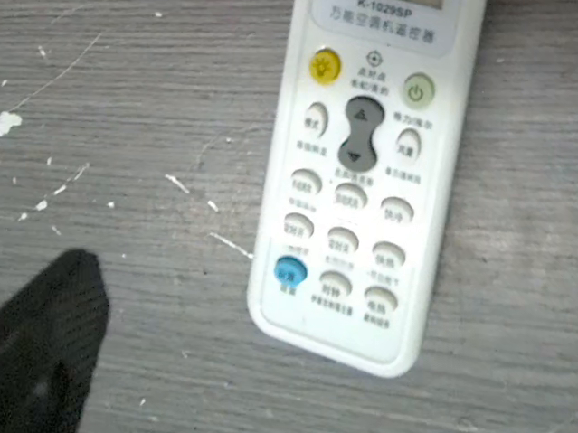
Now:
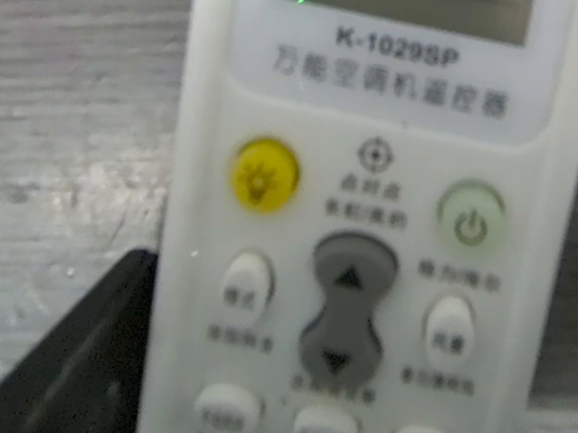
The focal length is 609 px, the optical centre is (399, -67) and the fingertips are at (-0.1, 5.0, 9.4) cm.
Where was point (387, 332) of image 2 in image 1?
[378, 146]
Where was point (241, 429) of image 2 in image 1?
[309, 195]
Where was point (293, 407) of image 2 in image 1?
[335, 184]
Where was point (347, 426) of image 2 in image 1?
[359, 194]
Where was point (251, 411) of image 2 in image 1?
[315, 185]
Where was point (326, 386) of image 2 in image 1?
[351, 172]
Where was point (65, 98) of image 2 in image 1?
[231, 44]
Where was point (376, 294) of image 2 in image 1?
[373, 126]
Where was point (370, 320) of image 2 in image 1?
[371, 140]
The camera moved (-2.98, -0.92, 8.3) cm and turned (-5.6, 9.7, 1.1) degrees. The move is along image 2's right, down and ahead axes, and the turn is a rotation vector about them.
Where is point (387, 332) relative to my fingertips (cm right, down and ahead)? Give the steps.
In image 1: (378, 146)
Lens distortion: small
Without the rotation = (378, 146) rotated by (5.6, -9.7, -1.1) degrees = (279, 86)
Shift in y = 86 − 332 = -246 px
Pixels from centre = 86 − (-67) = 153 px
Depth = (focal length × move down − pixels from centre × move ahead) ÷ shift = (609 × (-0.92) − 153 × 8.3) ÷ (-246) = (-560.28 − 1269.9) ÷ (-246) = -1830.18 ÷ (-246) = 7.4 cm
Right of the camera ≈ -0.1 cm
Down from the camera ≈ 4.6 cm
Offset = (right, down, depth) − fingertips = (-0.1, 4.6, 7.4) − (-0.1, 5.0, 9.4) = (0.0, -0.4, -2.0) cm
If I closed now, would that point be between the fingertips? maybe
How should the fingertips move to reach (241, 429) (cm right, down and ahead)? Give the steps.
In image 1: (309, 195)
Lens distortion: small
Without the rotation = (309, 195) rotated by (5.6, -9.7, -1.1) degrees = (210, 138)
Shift in y = 138 − 429 = -291 px
Pixels from centre = 138 − (-67) = 205 px
Depth = (focal length × move down − pixels from centre × move ahead) ÷ shift = (609 × (-0.92) − 205 × 8.3) ÷ (-291) = (-560.28 − 1701.5) ÷ (-291) = -2261.78 ÷ (-291) = 7.8 cm
Right of the camera ≈ -2.0 cm
Down from the camera ≈ 5.9 cm
Offset = (right, down, depth) − fingertips = (-2.0, 5.9, 7.8) − (-0.1, 5.0, 9.4) = (-1.9, 0.9, -1.6) cm
If I closed now, would that point be between the fingertips? yes
